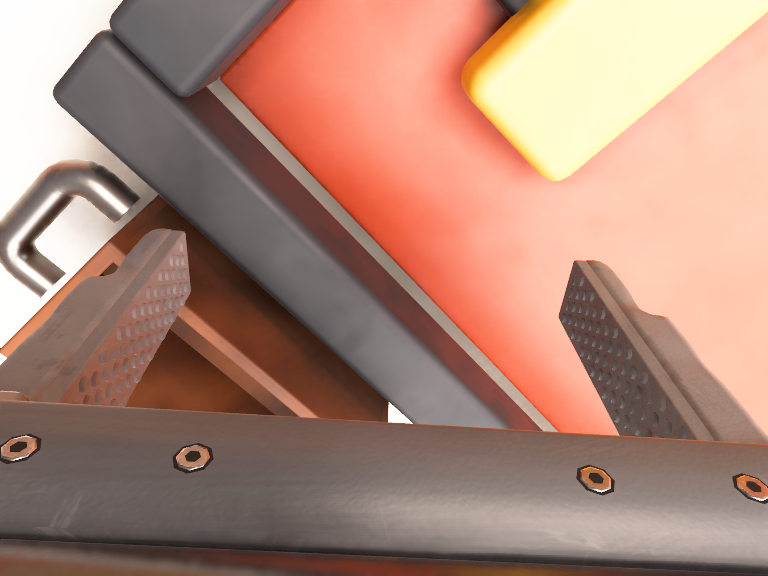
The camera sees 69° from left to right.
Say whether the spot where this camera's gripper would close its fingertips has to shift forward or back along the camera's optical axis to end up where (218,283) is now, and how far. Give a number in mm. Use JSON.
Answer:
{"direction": "forward", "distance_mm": 24}

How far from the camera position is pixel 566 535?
6.4 cm

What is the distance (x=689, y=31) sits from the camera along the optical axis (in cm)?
16.5

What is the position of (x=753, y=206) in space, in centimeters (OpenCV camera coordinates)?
(14.2, -3.1, 21.7)

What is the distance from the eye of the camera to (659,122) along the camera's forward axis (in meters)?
0.202

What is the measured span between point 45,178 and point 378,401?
0.141 metres

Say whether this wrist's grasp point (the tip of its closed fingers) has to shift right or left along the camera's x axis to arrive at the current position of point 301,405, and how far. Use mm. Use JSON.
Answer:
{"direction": "left", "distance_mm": 26}

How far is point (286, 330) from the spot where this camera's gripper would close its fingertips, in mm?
56

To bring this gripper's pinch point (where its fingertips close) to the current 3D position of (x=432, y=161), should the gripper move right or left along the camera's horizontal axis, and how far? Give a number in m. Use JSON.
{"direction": "right", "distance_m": 0.019}

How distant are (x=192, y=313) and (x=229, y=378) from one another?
0.290ft

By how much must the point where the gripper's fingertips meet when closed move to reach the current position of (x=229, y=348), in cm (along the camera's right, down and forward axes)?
(-4.7, 2.2, 1.1)

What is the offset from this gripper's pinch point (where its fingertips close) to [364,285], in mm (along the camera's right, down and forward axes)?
(-5, 3, 26)

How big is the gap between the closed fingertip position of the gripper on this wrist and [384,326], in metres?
0.036

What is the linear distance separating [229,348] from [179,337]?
0.077 meters

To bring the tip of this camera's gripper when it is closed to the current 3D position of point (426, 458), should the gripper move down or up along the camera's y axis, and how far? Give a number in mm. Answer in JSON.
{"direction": "down", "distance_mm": 25}

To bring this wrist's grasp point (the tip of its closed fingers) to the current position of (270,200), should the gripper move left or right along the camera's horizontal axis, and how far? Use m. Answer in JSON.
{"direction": "left", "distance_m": 0.034}

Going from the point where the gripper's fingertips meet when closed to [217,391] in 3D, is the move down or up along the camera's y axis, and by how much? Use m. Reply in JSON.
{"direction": "down", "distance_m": 0.048}

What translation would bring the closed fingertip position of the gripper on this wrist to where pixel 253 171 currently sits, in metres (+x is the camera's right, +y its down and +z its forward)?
(-0.039, -0.032, 0.009)

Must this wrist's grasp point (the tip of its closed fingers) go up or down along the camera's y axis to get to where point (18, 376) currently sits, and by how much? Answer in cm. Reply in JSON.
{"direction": "down", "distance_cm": 1.9}

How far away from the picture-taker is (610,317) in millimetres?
136
